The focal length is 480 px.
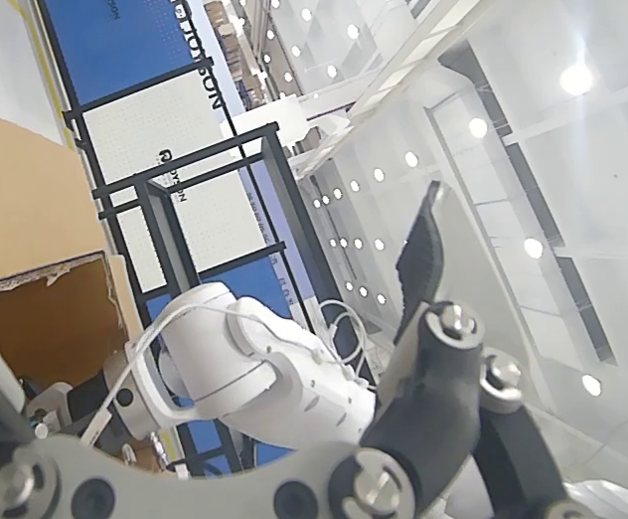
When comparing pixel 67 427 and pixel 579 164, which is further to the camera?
pixel 579 164

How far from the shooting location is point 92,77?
310.5 centimetres

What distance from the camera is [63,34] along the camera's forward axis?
120.18 inches

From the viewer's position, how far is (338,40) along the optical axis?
5453 mm

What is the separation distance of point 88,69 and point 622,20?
4712 millimetres

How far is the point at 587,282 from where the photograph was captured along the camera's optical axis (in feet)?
18.28

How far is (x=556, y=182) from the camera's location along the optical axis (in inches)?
211.51

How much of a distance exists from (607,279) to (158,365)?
5.92 meters

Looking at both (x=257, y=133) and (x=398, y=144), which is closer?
(x=257, y=133)

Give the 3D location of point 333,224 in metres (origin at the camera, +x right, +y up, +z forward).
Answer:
(0.250, 0.458, 6.444)

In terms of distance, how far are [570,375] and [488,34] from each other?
12.637ft

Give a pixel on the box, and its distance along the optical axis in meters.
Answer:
(17, 192), 0.314 meters

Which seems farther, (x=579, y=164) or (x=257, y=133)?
(x=579, y=164)

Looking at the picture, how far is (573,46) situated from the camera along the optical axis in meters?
4.64

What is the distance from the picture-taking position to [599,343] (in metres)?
5.96

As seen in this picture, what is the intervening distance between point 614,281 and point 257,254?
13.077 feet

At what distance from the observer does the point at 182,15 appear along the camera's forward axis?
126.59 inches

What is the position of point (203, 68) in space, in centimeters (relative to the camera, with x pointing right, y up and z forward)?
(-77.0, 137.5, 324.4)
